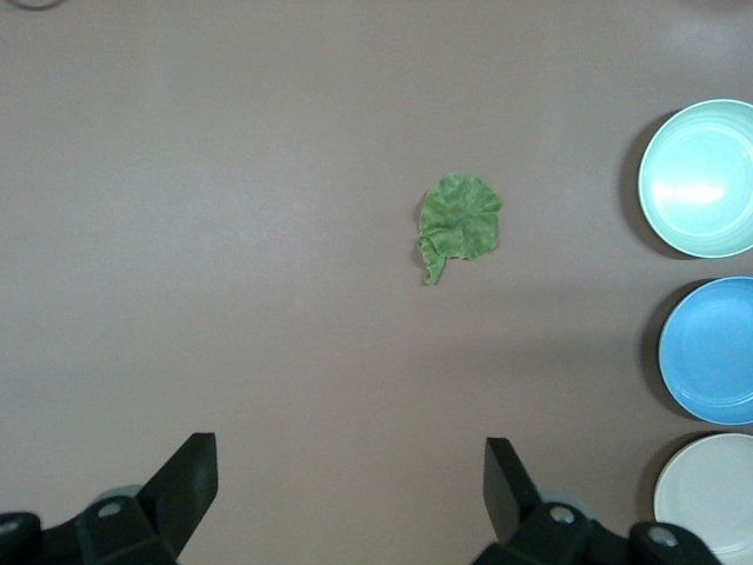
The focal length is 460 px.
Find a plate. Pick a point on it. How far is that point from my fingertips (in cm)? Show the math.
Where the fingertips would meet: at (351, 460), depth ~ 16.4 cm
Plate: at (697, 165), depth ~ 59.1 cm
Ahead = object depth - fingertip depth = 59.1 - 16.4 = 42.7 cm
Right of the fingertips ~ 42.5 cm
Down from the fingertips ~ -22.2 cm
Distance = sqrt(ahead**2 + right**2 + down**2) = sqrt(42.7**2 + 42.5**2 + (-22.2)**2) = 64.2 cm
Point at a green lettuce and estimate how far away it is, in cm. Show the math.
Pixel: (459, 226)
Edge pixels: (420, 225), (497, 234)
Span in the image = sqrt((497 - 420)**2 + (234 - 225)**2) = 78 px
Physical span ~ 10.3 cm
Depth = focal length * physical span / span in the image = 460 * 10.3 / 78 = 60.7 cm
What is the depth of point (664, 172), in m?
0.591
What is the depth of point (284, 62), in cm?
59.3
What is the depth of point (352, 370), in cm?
62.1
